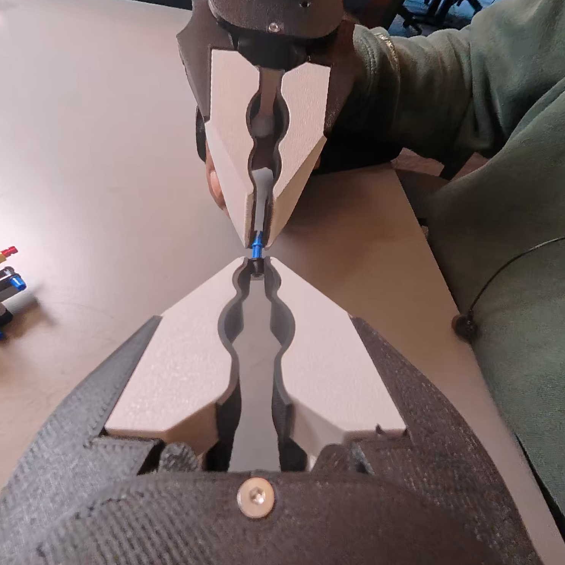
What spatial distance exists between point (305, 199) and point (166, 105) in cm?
19.0

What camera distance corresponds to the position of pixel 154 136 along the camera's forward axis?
11.43 inches

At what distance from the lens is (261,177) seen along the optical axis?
288mm

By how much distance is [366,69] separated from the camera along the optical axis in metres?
0.281

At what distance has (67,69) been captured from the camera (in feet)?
1.060

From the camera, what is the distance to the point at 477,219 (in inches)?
10.17

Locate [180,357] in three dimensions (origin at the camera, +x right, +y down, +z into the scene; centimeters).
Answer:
(-2.7, 2.0, 7.9)

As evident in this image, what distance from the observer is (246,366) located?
18.6 centimetres

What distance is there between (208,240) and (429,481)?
207 millimetres

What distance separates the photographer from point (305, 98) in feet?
0.532

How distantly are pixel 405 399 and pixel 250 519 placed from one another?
4.3 centimetres

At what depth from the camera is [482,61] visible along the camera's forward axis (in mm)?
312

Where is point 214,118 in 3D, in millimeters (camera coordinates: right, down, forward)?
(-35, -81, 151)

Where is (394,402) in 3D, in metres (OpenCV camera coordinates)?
(0.025, 0.028, 0.072)

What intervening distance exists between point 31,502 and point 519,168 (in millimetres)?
306

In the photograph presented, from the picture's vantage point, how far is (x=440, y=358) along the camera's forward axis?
222mm

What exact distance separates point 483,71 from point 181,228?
0.324m
